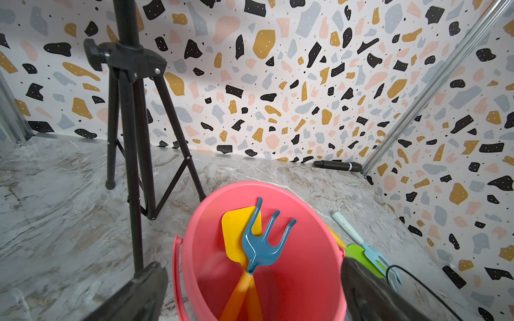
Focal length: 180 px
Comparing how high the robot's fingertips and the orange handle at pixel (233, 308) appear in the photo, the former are higher.
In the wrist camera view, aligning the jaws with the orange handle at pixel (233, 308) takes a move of 32 mm to the left and 220 mm down.
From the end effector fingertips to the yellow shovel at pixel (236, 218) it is 219 mm.
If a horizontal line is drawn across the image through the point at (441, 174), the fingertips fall below it.
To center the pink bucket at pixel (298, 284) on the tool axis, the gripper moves 75 mm to the right and 212 mm down.
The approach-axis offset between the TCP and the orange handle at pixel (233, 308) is 94 mm.
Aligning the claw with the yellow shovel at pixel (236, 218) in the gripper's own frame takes 30 mm to the left and 126 mm down.
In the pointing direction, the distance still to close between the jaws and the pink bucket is 123 mm.
